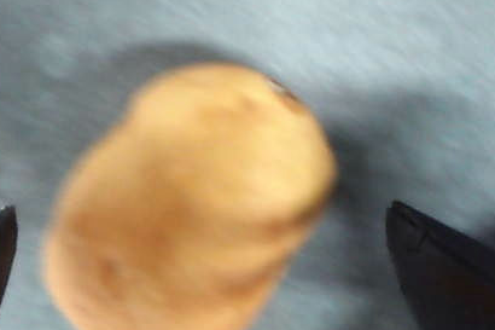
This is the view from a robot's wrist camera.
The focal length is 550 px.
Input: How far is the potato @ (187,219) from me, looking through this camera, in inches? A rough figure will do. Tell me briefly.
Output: Relative to the camera, the potato @ (187,219) sits at a depth of 5 inches.
